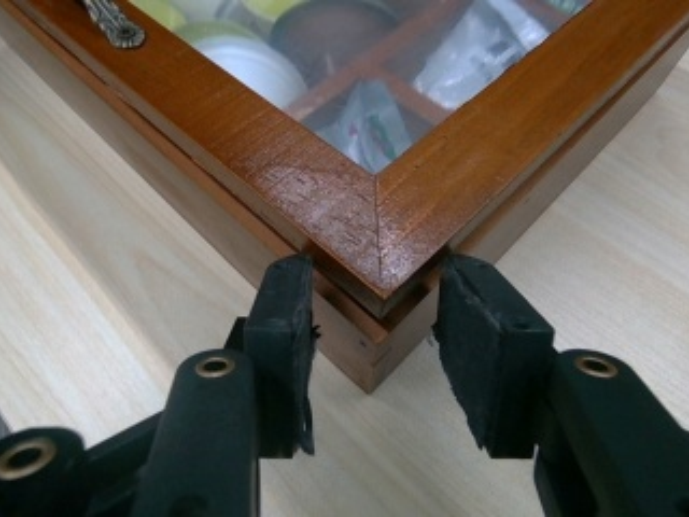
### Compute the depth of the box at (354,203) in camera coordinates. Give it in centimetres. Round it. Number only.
9

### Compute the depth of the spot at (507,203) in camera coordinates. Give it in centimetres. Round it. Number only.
10

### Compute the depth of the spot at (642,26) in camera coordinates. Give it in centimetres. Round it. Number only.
13

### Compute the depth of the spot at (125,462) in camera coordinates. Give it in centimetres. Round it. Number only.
6

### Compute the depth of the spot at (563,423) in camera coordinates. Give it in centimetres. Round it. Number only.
6

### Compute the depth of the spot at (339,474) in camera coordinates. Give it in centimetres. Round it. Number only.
14

